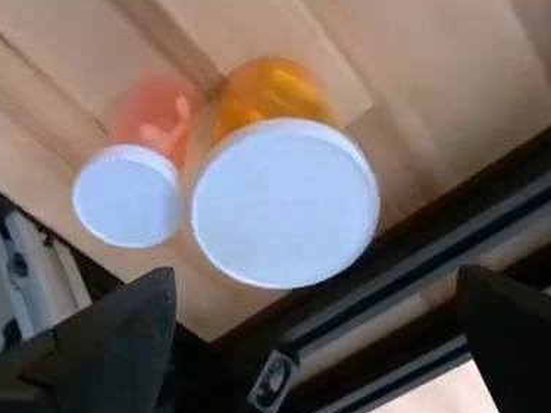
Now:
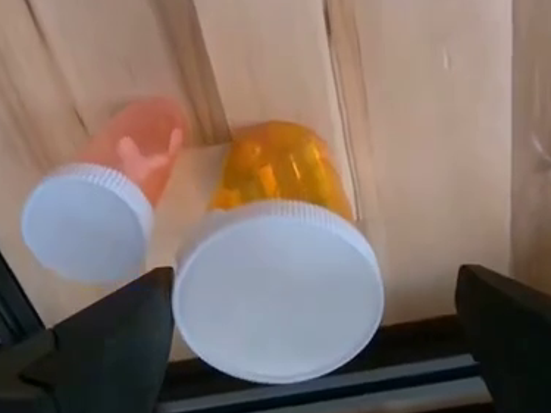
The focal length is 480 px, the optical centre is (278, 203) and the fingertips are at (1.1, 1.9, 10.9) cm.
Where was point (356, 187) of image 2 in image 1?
[359, 75]
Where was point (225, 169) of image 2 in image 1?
[219, 114]
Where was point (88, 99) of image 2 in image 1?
[96, 106]
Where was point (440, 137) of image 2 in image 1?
out of view
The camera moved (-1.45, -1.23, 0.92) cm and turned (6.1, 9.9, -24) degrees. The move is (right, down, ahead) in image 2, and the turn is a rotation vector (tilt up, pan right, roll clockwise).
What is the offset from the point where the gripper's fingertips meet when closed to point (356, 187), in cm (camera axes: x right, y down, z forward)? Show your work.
Same point in image 1: (359, 75)
Lens distortion: small
Corrected for the turn = (359, 75) rotated by (-6.1, -9.9, 24) degrees = (310, 154)
Disparity in x = 310 - 356 = -46 px
Pixels from centre = 310 - 278 = 32 px
Depth = (focal length * move right - pixels from centre * move ahead) / disparity = (480 * (-1.45) - 32 * 0.92) / (-46) = (-696 - 29.44) / (-46) = -725.44 / (-46) = 15.8 cm
Right of the camera = (x - centre x) * depth / focal length = (356 - 278) * 15.8 / 480 = 2.6 cm
Down from the camera = (y - centre y) * depth / focal length = (187 - 203) * 15.8 / 480 = -0.5 cm
From the fingertips = (right, down, depth) - fingertips = (2.6, -0.5, 15.8) - (1.1, 1.9, 10.9) = (1.5, -2.4, 4.9) cm
Between the fingers? no
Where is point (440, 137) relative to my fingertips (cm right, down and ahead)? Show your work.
Same point in image 1: out of view, so can't triangulate
Depth ~ 15.4 cm
Right of the camera = (x - centre x) * depth / focal length = (440 - 278) * 15.4 / 480 = 5.2 cm
Down from the camera = (y - centre y) * depth / focal length = (137 - 203) * 15.4 / 480 = -2.1 cm
From the fingertips = (right, down, depth) - fingertips = (5.2, -2.1, 15.4) - (1.1, 1.9, 10.9) = (4.1, -4.0, 4.5) cm
Between the fingers? no
